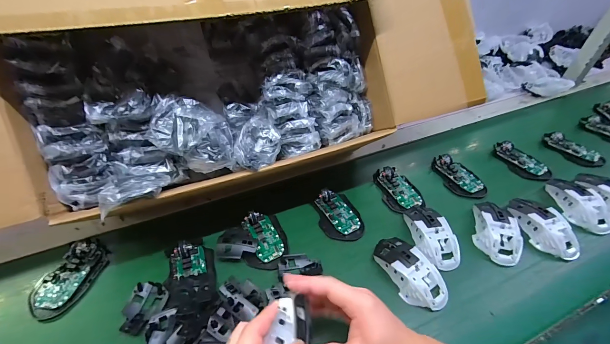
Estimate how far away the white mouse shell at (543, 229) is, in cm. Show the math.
Opposite edges: (515, 198), (575, 259)
True size ~ 14.3 cm
Apparent size = sqrt((575 - 515)**2 + (259 - 198)**2) = 86 px
Focal length ~ 280 px
Depth = focal length * true size / apparent size = 280 * 14.3 / 86 = 46.6 cm
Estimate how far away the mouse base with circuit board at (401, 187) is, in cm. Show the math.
Opposite edges: (377, 169), (413, 207)
True size ~ 10.1 cm
Apparent size = sqrt((413 - 377)**2 + (207 - 169)**2) = 52 px
Depth = focal length * true size / apparent size = 280 * 10.1 / 52 = 54.4 cm
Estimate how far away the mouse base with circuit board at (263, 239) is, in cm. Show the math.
Opposite edges: (264, 214), (264, 270)
True size ~ 9.0 cm
Apparent size = 270 - 214 = 56 px
Depth = focal length * true size / apparent size = 280 * 9.0 / 56 = 45.0 cm
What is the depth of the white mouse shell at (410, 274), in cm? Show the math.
Opposite edges: (386, 238), (437, 311)
True size ~ 12.8 cm
Apparent size = sqrt((437 - 386)**2 + (311 - 238)**2) = 89 px
Depth = focal length * true size / apparent size = 280 * 12.8 / 89 = 40.3 cm
